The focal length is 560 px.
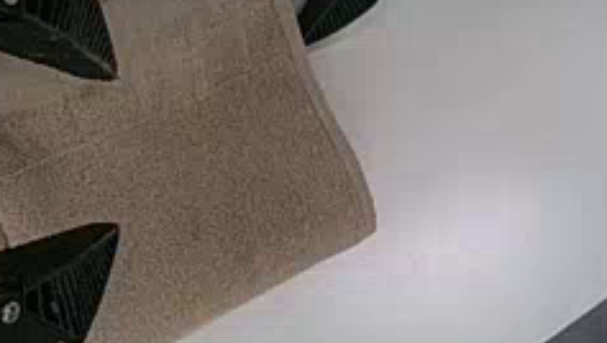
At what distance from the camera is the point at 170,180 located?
282mm

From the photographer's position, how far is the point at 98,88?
0.265 metres

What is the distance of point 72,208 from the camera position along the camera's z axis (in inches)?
10.44

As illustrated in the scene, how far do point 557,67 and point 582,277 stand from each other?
0.625 ft

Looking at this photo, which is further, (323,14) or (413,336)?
(413,336)

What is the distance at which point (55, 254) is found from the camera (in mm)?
165

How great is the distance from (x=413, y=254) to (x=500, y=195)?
88 mm

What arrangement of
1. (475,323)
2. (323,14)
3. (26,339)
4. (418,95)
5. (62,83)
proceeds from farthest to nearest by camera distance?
(475,323), (418,95), (323,14), (62,83), (26,339)

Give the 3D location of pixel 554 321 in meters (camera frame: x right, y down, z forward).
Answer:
(0.217, 0.129, 0.481)

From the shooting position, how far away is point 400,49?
1.214ft

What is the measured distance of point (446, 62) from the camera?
0.387 meters

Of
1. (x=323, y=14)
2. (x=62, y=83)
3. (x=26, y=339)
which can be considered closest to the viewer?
(x=26, y=339)

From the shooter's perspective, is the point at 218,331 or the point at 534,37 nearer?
the point at 218,331

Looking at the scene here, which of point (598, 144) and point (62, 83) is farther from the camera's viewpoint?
point (598, 144)

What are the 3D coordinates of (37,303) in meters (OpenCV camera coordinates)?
(-0.070, 0.035, 0.149)

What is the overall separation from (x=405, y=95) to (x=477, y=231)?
0.127m

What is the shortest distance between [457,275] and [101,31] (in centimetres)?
33.1

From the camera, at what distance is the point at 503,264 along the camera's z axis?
44.6 cm

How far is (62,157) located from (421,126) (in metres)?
0.234

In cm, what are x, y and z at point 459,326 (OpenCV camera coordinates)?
(12.3, 12.1, 43.8)

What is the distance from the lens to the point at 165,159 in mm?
282

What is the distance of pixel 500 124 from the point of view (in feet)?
1.371

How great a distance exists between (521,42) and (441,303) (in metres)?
0.207
